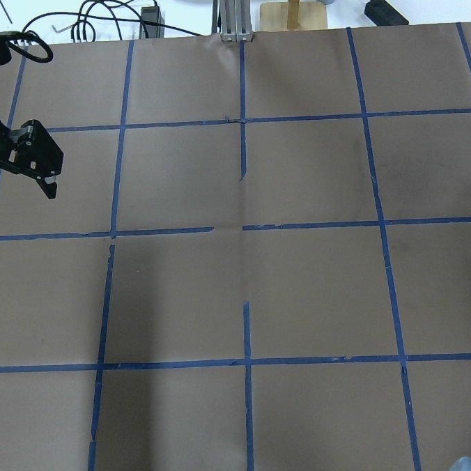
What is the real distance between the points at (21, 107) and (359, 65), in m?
0.72
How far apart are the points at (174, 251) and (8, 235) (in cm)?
31.6
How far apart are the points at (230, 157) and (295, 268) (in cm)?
25.9
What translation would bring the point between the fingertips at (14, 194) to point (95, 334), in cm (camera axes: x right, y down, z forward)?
2.3, 21.4, 25.0
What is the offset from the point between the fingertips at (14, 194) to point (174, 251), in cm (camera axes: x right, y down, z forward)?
15.1, 7.7, 30.0
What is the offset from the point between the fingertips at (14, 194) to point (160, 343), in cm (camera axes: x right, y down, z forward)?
13.6, 22.6, 23.4
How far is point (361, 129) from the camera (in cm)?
95.4
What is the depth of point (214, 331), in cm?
80.7
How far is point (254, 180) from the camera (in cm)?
92.2
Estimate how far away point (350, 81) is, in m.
1.00
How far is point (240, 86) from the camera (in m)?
1.02
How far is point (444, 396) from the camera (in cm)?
74.6
